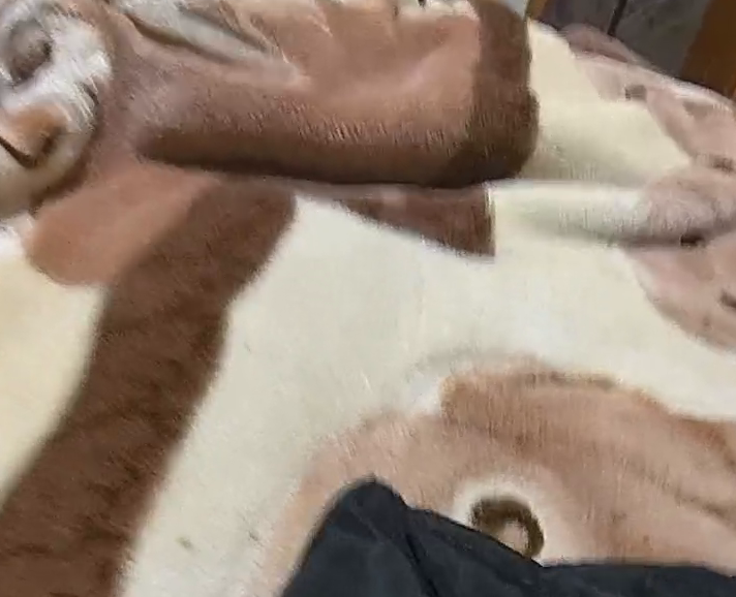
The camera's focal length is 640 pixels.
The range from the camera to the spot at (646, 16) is 102.2 inches.
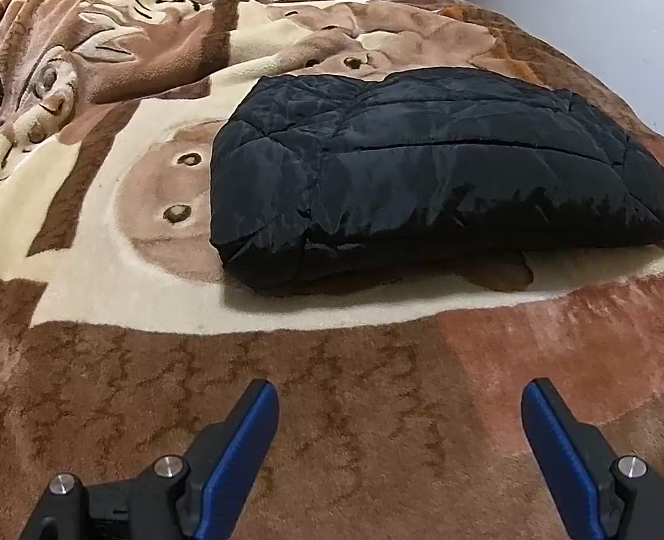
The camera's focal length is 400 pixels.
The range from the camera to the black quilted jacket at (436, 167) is 12.3 inches.
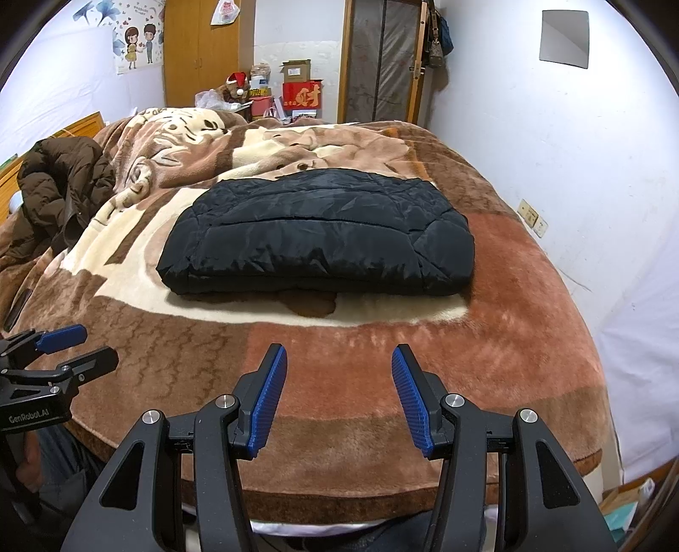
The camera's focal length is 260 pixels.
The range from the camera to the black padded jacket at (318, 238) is 13.3 inches.
